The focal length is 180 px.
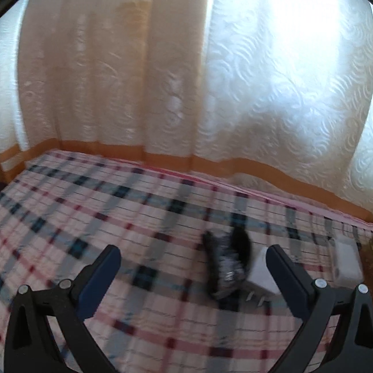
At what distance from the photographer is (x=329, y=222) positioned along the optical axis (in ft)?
0.758

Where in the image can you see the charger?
[263,272]

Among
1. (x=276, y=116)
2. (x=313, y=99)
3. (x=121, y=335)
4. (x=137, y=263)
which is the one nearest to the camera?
(x=121, y=335)

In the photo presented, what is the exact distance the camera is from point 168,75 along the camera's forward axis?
203mm

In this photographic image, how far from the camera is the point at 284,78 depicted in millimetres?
200

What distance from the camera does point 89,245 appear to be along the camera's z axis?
0.168m

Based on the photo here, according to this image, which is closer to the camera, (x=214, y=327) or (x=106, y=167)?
(x=214, y=327)

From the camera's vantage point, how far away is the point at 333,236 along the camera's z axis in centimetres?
21.0

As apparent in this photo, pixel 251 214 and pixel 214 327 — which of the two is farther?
pixel 251 214

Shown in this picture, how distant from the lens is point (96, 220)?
19.7 centimetres

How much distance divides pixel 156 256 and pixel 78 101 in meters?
0.303

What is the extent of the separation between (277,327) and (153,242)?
161 mm

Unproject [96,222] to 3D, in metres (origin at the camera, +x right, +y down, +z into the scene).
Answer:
(-0.112, 0.043, 0.195)

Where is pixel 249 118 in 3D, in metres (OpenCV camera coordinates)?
(0.096, -0.105, 0.244)

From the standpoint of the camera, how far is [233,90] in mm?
201

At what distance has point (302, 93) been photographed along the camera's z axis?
0.193 metres

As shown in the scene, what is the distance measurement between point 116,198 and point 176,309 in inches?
6.61

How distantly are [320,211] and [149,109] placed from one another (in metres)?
0.341
